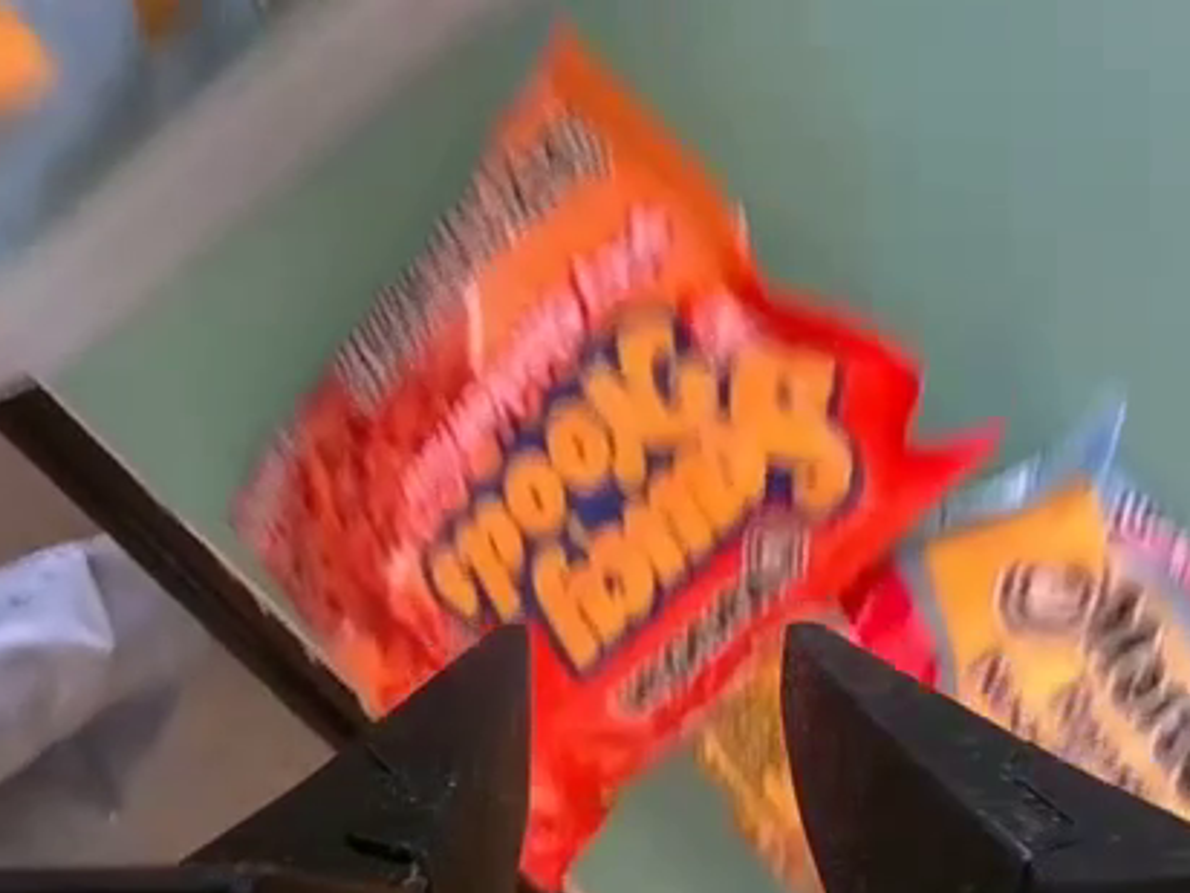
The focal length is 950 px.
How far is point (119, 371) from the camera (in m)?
0.249
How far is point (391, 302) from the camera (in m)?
0.212
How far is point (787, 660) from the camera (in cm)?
10.8
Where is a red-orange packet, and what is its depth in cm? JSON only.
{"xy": [590, 452], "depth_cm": 18.8}
